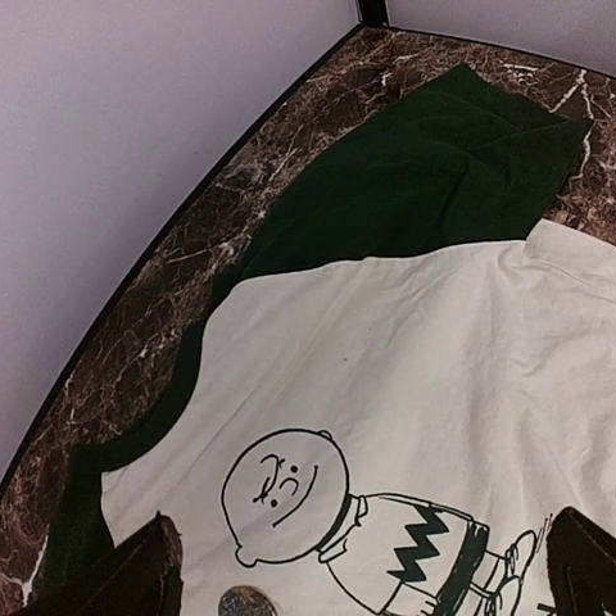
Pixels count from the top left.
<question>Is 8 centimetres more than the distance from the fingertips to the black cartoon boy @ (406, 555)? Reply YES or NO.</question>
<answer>NO</answer>
